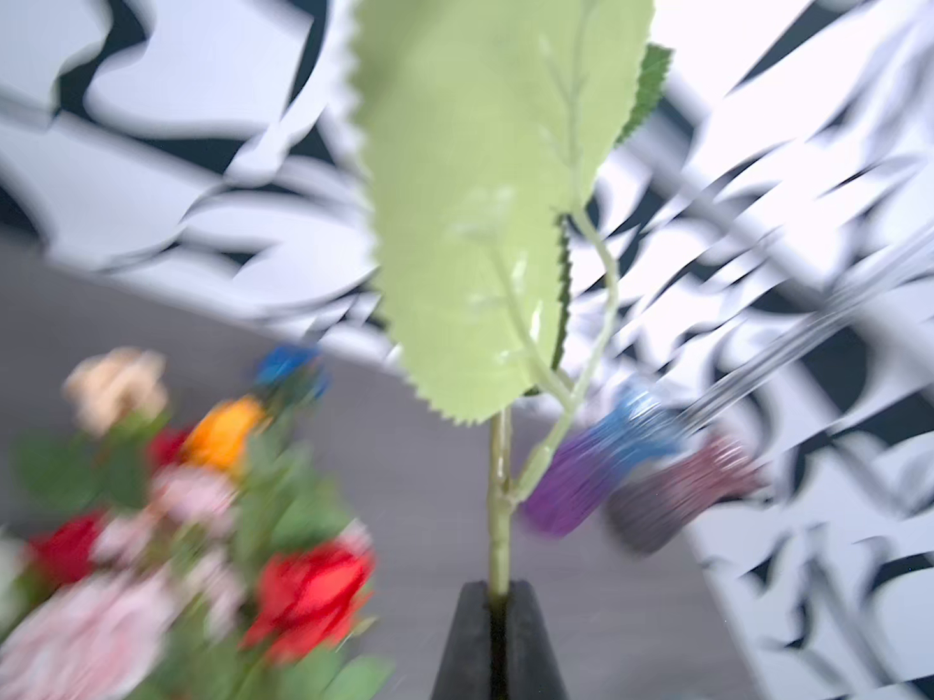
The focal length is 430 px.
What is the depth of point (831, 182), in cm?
59.5
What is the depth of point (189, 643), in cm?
29.2
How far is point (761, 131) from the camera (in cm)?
52.2
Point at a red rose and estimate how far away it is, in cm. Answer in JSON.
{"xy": [309, 601], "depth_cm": 29.7}
